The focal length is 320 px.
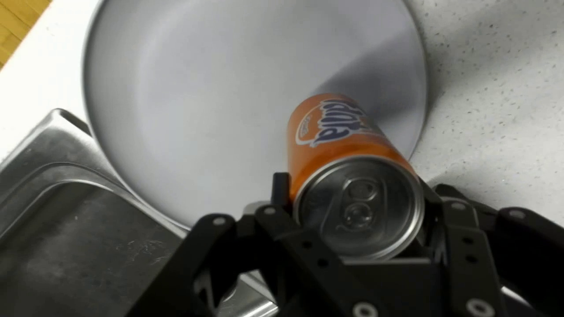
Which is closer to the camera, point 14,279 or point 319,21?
point 319,21

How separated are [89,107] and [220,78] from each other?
10.2 cm

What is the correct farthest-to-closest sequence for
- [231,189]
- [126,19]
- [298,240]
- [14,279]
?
1. [14,279]
2. [231,189]
3. [126,19]
4. [298,240]

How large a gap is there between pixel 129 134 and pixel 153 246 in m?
0.315

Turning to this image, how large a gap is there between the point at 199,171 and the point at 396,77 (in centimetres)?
18.5

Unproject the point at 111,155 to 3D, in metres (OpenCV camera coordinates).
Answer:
(-0.144, 0.001, 0.268)

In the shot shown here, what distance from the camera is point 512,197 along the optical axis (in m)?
0.324

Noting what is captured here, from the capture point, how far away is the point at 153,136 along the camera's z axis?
273mm

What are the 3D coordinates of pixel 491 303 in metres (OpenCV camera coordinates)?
(0.045, 0.032, 0.070)

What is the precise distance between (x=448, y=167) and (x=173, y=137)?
0.252 m

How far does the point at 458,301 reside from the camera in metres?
0.071

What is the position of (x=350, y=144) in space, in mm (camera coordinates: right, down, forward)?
(28, -5, 137)

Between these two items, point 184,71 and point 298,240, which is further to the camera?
point 184,71

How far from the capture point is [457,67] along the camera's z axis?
25.5 centimetres

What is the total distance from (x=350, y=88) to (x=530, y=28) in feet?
0.457

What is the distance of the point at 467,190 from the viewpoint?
317 millimetres

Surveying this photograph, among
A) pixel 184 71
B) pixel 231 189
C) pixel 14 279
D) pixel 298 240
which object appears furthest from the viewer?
pixel 14 279

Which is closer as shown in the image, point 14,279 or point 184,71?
point 184,71

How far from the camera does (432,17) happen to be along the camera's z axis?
23.5 centimetres

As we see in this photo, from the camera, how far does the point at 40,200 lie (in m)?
0.319

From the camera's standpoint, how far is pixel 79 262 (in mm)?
531

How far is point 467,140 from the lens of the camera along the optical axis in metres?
0.288

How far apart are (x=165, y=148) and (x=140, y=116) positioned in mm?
34
